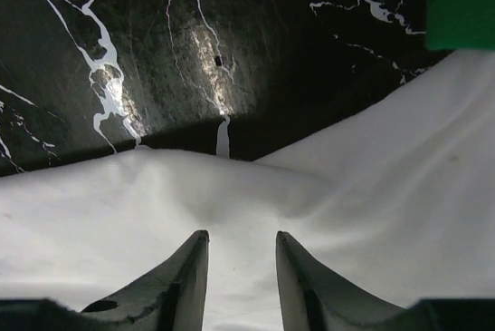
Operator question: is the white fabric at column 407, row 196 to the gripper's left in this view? No
